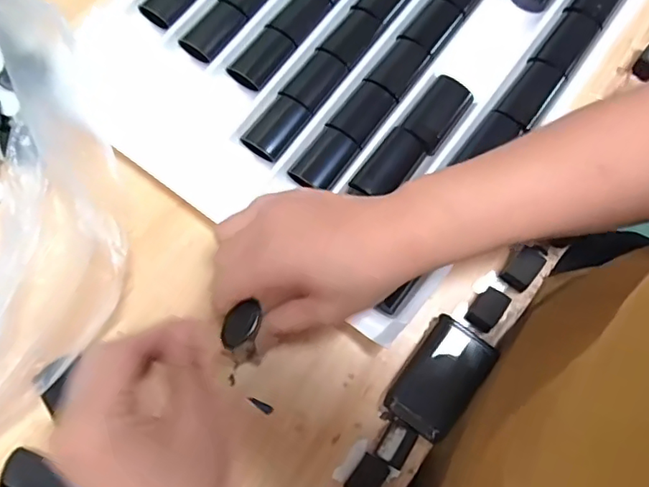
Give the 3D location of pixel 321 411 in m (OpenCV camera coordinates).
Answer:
(-0.002, 0.112, 0.369)

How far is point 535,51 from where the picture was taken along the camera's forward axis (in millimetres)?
423

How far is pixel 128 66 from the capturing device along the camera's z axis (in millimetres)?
466

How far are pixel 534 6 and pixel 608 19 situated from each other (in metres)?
0.061

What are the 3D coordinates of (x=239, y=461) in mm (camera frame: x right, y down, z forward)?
(-55, 142, 362)

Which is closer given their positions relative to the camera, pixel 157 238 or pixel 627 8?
pixel 157 238

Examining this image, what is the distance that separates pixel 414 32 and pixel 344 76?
6.5cm

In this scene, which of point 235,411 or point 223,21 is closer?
point 235,411

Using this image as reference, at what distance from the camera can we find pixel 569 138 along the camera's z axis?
0.984ft

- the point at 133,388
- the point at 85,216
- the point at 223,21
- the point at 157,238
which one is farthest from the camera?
the point at 223,21

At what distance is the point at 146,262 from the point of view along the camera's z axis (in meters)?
0.393

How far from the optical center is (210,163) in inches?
17.28

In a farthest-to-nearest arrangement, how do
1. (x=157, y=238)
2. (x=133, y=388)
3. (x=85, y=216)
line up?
(x=157, y=238) > (x=85, y=216) > (x=133, y=388)

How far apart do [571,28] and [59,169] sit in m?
0.399

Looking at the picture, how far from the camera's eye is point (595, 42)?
431 millimetres

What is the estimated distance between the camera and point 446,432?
0.371 meters

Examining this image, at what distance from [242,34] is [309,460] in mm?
318

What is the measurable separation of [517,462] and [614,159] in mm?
165

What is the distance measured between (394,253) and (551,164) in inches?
3.90

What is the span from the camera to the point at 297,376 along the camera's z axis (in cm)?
37.7

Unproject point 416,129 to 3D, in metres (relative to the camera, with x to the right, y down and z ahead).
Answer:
(0.068, -0.083, 0.400)

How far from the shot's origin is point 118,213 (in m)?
0.394

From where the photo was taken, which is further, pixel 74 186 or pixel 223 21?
pixel 223 21
